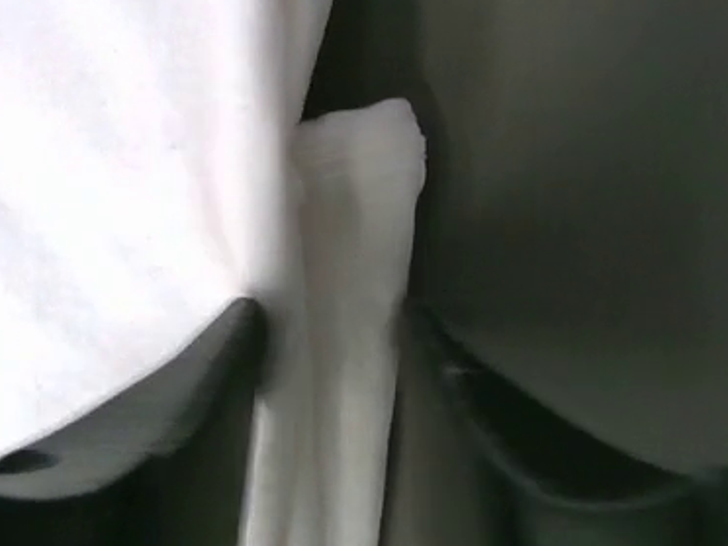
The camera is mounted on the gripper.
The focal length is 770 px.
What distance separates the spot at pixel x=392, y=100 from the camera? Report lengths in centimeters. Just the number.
14.3
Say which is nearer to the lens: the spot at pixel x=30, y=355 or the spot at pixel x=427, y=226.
spot at pixel x=427, y=226
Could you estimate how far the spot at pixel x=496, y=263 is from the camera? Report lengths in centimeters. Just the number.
14.4
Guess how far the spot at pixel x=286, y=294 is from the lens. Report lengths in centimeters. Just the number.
14.0
